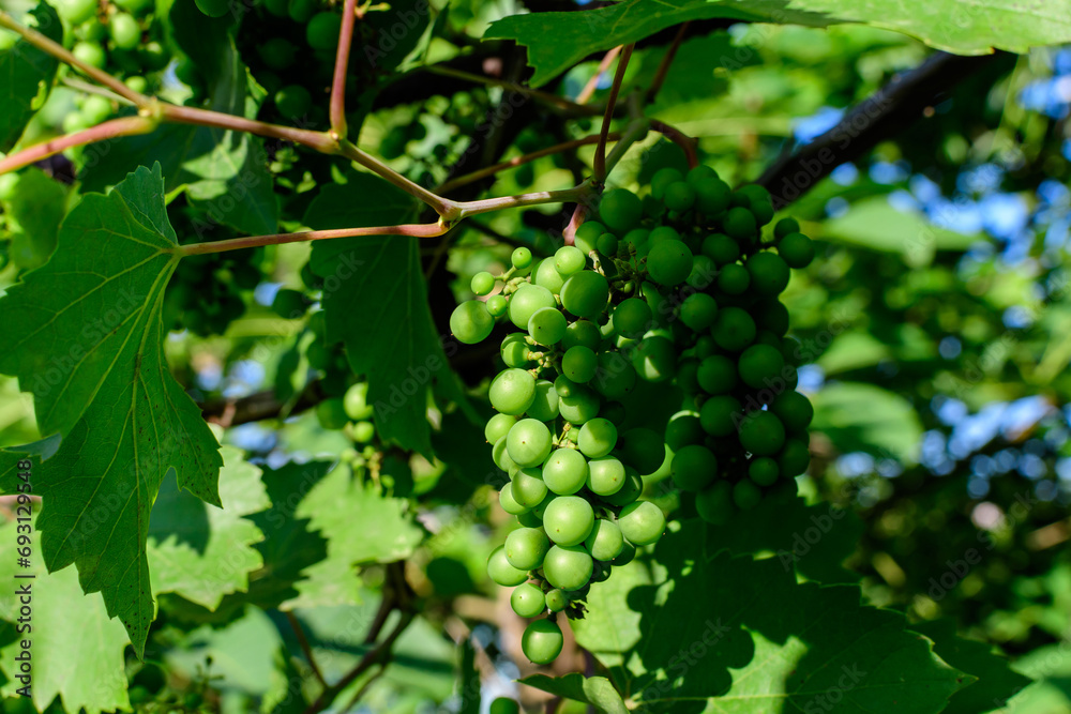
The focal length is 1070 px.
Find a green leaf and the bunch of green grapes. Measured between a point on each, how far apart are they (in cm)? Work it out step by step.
Green leaf: pixel (379, 304), depth ≈ 40.9 cm
Bunch of green grapes: pixel (617, 342), depth ≈ 32.9 cm
Gap in the image plane ≈ 8.6 cm
Depth gap = 40.9 - 32.9 = 8.0 cm
Distance = √(gap in the image plane² + depth gap²) = √(8.6² + 8.0²) = 11.7 cm
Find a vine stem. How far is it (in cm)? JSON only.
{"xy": [609, 115], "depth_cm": 34.3}
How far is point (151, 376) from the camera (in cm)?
33.4
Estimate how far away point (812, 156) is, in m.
0.460
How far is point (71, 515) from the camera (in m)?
0.330
